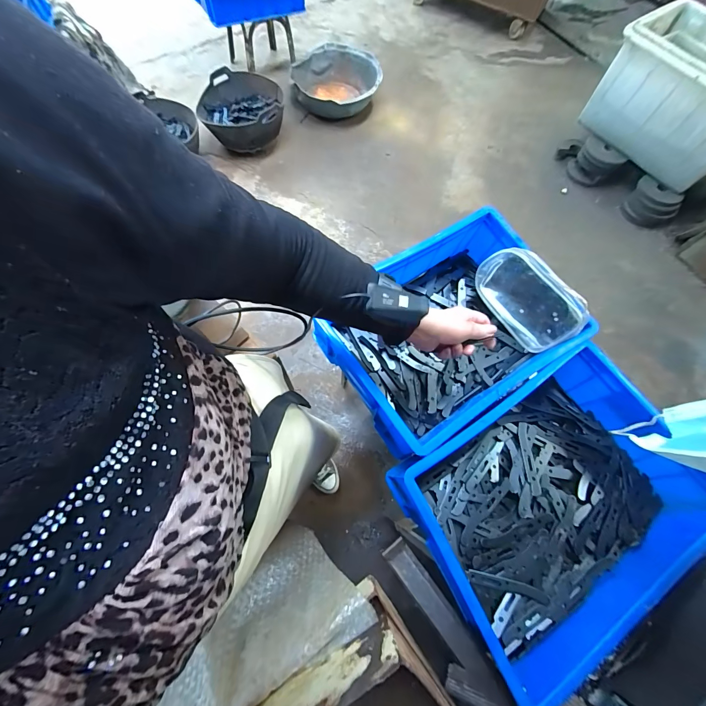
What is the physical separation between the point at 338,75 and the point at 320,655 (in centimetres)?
242.1

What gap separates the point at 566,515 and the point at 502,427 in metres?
0.15

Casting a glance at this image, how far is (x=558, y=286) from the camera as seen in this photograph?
0.55m

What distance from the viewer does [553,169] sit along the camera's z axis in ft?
5.74

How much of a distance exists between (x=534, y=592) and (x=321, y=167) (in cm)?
181.3

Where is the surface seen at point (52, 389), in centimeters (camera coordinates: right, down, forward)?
(-11.0, 1.3, 11.8)

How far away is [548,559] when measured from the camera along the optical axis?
46.9cm

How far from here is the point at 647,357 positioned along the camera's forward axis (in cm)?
130.2

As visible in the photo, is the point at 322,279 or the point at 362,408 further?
the point at 362,408

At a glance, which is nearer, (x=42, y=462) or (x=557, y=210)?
(x=42, y=462)

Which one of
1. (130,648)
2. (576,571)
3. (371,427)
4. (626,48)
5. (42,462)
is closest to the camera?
(42,462)

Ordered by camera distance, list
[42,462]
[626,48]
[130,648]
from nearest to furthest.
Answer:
[42,462] < [130,648] < [626,48]

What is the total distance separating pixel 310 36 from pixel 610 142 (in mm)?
1886

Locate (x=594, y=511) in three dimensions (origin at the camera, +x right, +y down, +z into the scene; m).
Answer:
(0.381, 0.249, 0.509)

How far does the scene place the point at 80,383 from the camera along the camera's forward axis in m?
0.13

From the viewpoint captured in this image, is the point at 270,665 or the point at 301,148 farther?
the point at 301,148

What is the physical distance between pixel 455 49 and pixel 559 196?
128.4cm

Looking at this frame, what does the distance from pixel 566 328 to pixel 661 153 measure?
65.42 inches

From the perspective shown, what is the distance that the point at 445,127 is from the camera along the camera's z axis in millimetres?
1850

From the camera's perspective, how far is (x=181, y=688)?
40.7cm

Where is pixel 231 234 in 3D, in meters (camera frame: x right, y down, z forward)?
(-0.075, -0.074, 0.200)

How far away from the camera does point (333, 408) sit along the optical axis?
4.049 feet

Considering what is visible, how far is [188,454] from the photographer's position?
0.17 meters
